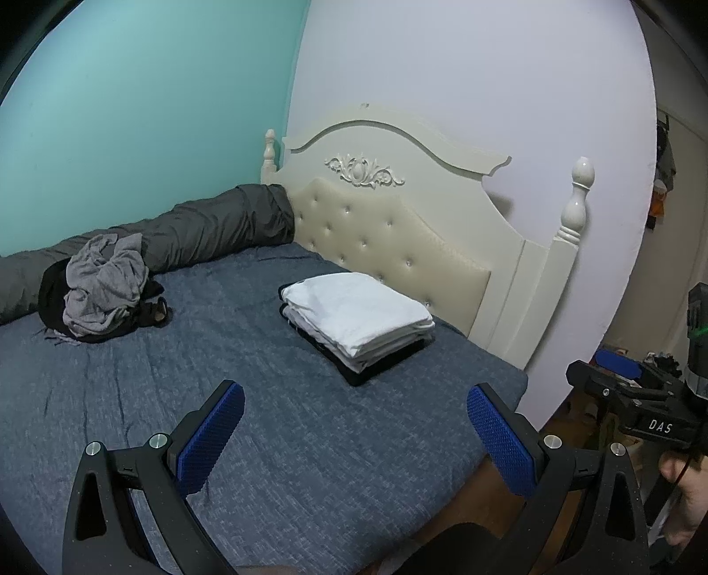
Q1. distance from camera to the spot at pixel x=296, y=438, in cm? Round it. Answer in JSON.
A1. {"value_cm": 44}

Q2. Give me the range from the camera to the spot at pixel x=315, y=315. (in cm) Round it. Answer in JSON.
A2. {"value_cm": 60}

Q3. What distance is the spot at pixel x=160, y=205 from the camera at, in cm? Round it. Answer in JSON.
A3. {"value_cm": 98}

